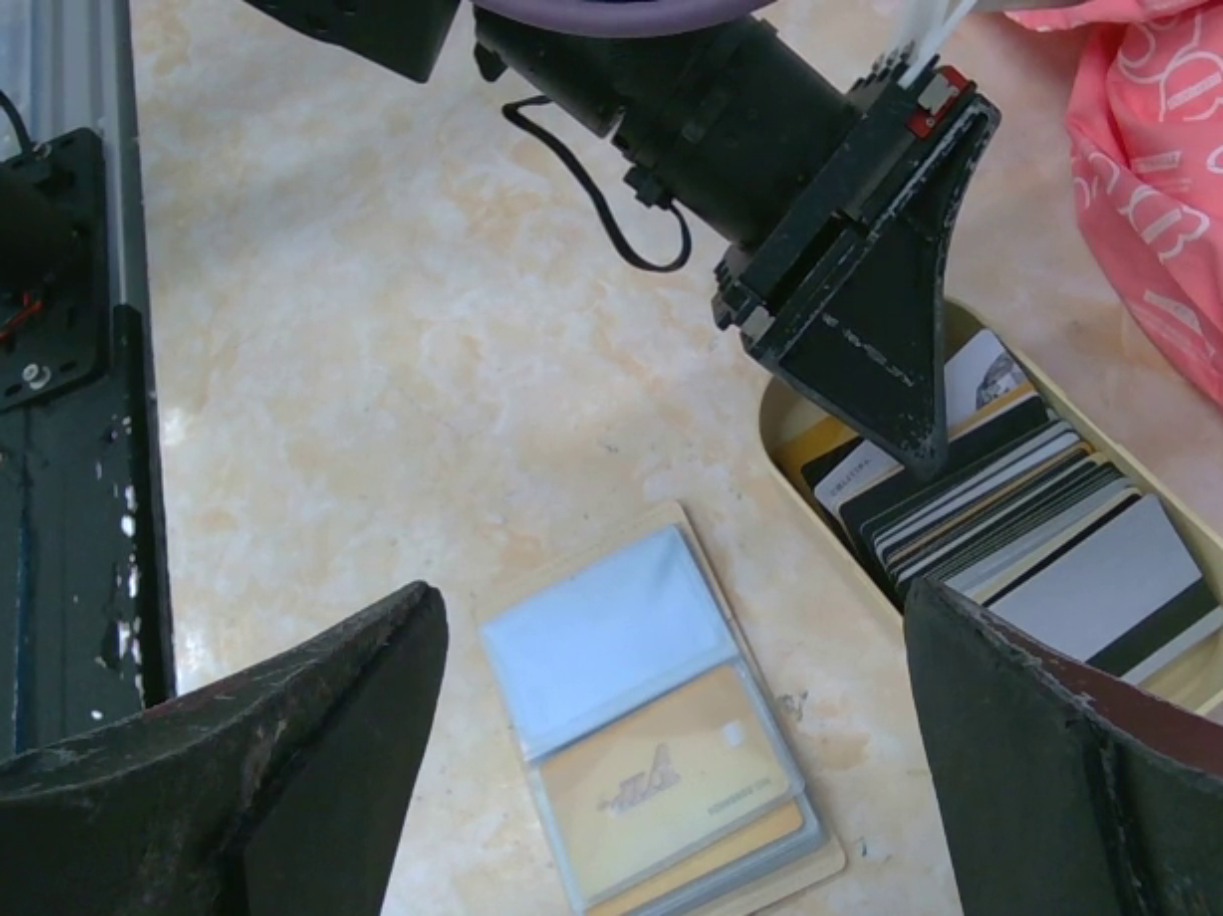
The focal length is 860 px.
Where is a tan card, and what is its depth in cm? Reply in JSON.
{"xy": [676, 771], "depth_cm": 31.9}
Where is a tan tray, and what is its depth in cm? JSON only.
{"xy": [1204, 676], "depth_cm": 29.4}
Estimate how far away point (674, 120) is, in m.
0.247
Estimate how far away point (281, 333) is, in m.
0.465
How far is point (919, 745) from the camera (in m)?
0.320
